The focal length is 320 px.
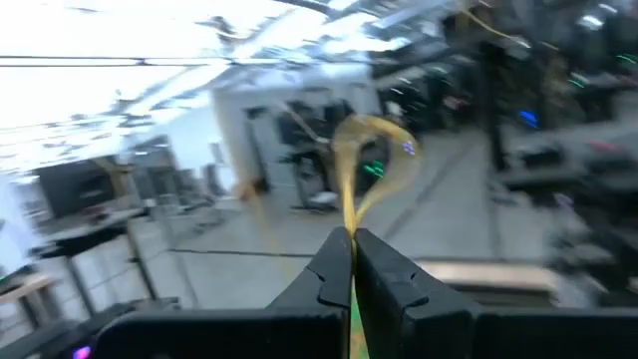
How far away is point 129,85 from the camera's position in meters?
4.439

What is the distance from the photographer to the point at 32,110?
3.832m

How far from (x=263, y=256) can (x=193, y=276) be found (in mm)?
778

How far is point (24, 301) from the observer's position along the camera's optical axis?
207.2cm

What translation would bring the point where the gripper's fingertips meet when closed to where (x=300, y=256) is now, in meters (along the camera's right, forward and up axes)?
(-0.223, 3.175, -0.731)

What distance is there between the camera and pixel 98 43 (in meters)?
4.053

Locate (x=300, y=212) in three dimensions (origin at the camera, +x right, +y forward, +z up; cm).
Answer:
(-31.1, 480.6, -44.5)

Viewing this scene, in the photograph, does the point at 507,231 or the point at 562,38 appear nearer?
the point at 507,231

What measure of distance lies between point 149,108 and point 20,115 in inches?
55.59

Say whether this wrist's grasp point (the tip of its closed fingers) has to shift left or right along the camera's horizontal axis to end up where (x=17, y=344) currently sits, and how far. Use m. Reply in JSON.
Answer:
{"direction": "left", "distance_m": 1.748}

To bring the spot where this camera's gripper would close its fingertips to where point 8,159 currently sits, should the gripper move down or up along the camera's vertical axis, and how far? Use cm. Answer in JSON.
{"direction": "up", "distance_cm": 29.6}

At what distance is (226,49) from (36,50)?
7.300 ft

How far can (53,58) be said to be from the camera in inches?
153.14

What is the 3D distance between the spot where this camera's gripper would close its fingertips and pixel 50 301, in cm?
269.2

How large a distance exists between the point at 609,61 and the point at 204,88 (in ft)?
16.243

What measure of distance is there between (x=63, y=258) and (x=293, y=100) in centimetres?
376.3

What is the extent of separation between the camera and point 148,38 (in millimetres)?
4281

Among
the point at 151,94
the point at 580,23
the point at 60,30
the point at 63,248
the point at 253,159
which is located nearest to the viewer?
the point at 63,248

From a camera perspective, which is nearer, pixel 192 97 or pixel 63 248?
pixel 63 248

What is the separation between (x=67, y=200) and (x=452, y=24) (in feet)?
16.609

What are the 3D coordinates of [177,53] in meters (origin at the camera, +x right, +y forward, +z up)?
(-2.015, 4.500, 1.818)

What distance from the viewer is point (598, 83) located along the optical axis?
2.993 meters

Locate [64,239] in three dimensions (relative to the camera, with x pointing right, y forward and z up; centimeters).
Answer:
(-183.7, 228.0, -40.6)

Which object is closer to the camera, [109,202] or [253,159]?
[109,202]

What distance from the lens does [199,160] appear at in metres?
5.119

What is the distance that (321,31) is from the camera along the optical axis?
4.860m

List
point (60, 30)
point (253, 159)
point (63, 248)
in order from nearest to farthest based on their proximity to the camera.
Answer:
point (63, 248) < point (60, 30) < point (253, 159)
